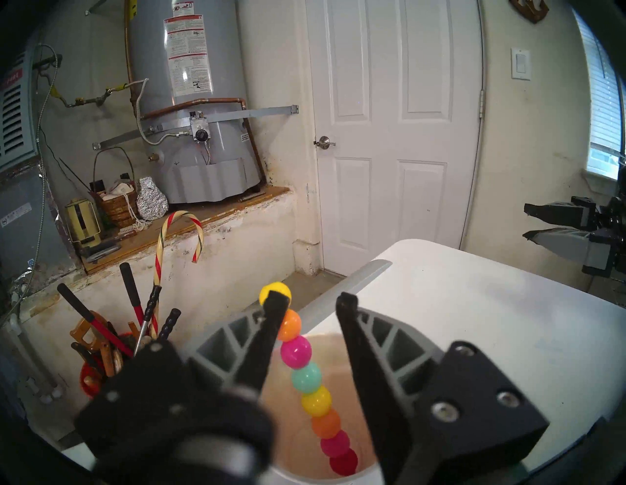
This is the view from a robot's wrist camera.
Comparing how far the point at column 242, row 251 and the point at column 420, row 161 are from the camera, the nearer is the point at column 420, row 161.
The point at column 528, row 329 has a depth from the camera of 9.0in.
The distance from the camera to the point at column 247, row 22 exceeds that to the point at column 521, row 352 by 37.9in.
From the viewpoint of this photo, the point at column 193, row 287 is 43.3in away.
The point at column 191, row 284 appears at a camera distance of 42.6in.
